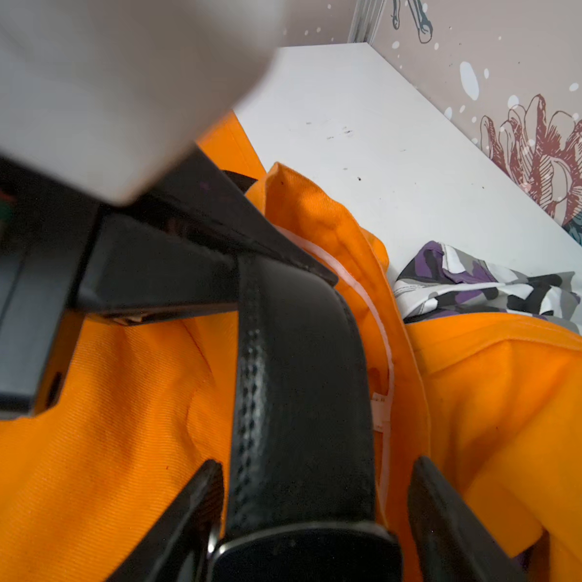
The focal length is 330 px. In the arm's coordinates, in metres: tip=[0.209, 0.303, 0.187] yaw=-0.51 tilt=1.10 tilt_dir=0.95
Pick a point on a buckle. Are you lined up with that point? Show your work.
Buckle: pixel (303, 554)
Spot straight below the gripper: (319, 473)
Error right in the picture ~ -0.009 m
Error up in the picture ~ -0.017 m
Picture right, in the arm's axes = (cos(yaw), sin(yaw)) = (cos(-0.51), sin(-0.51)) = (0.873, -0.488)
Picture up, in the arm's axes = (-sin(yaw), cos(yaw)) = (0.488, 0.873)
Move = error right * picture right + error up * picture up = -0.009 * (0.873, -0.488) + (-0.017) * (0.488, 0.873) = (-0.016, -0.010) m
New position = tip + move = (0.209, 0.303) + (-0.016, -0.010) = (0.193, 0.293) m
Length of the move = sqrt((-0.016)**2 + (-0.010)**2) = 0.019 m
Lined up (within 0.02 m)? 0.019 < 0.02, so yes
